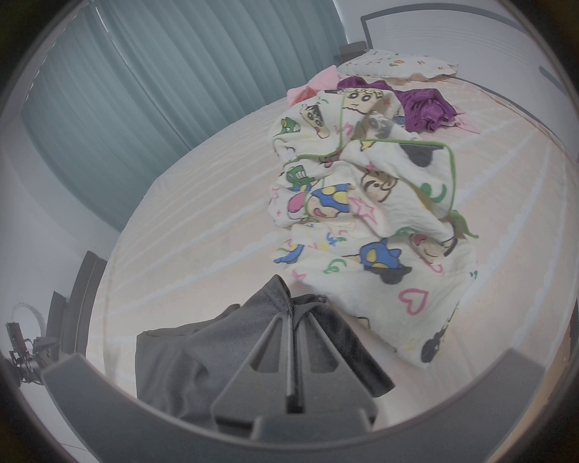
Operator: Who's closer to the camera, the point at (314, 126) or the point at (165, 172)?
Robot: The point at (314, 126).
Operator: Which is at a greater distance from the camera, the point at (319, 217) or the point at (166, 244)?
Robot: The point at (166, 244).
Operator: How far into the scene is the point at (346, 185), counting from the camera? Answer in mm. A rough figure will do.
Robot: Approximately 117 mm.
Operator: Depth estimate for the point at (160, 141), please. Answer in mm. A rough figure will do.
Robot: Approximately 1036 mm.
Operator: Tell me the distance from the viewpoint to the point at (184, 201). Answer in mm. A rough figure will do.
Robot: Approximately 381 mm.
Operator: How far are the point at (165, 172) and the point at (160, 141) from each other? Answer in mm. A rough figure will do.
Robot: Approximately 470 mm.
